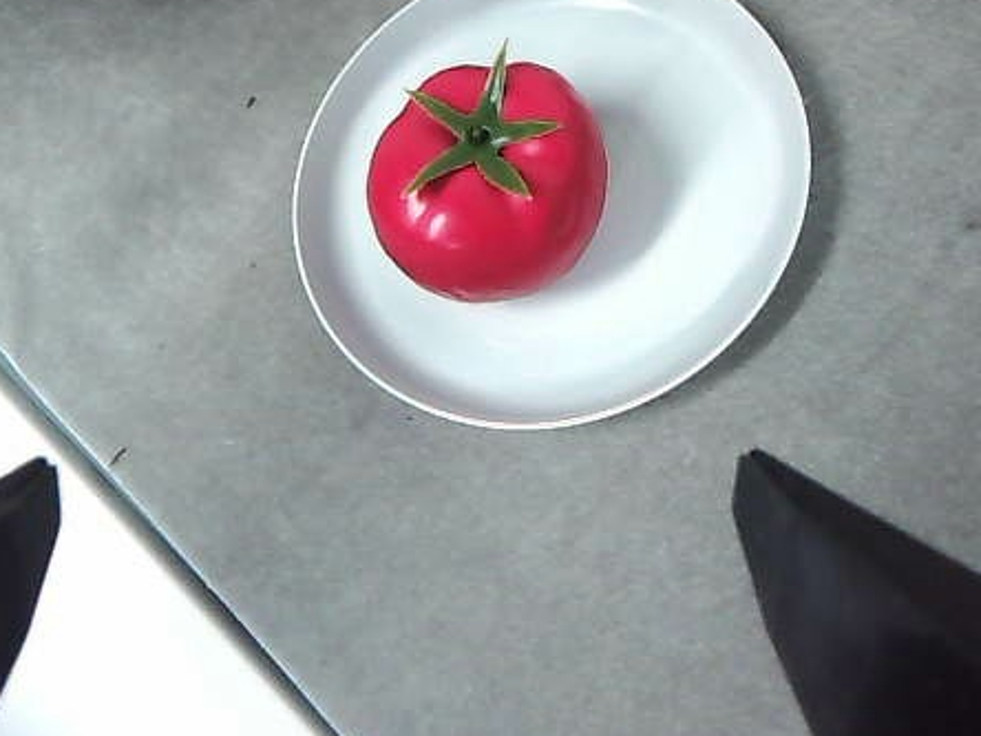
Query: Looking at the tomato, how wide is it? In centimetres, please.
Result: About 7.5 cm across.
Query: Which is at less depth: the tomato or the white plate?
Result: That's the tomato.
